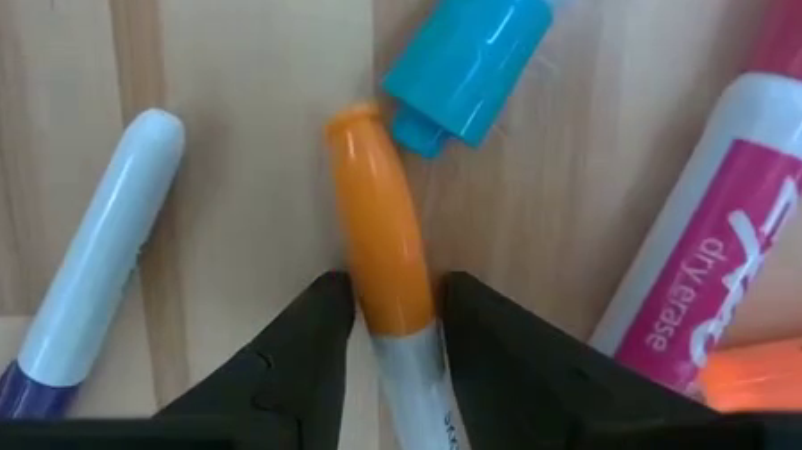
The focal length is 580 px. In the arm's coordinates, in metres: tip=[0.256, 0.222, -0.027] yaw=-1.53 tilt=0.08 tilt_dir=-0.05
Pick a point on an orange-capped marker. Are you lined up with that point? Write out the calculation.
Orange-capped marker: at (379, 254)
Going straight down, the gripper lands at: (394, 290)
Gap right in the image ≈ -0.004 m
Gap up in the image ≈ 0.016 m
Image right, in the arm's axes = (cos(yaw), sin(yaw)) = (cos(-1.53), sin(-1.53)) = (0.041, -0.999)
Image up, in the arm's axes = (-sin(yaw), cos(yaw)) = (0.999, 0.041)
Move = gap right × image right + gap up × image up = -0.004 × (0.041, -0.999) + 0.016 × (0.999, 0.041) = (0.016, 0.005) m
Target = tip + move = (0.256, 0.222) + (0.016, 0.005) = (0.272, 0.227) m
Distance to move = √(0.016² + 0.005²) = 0.017 m
Lined up (within 0.02 m)? 0.017 < 0.02, so yes
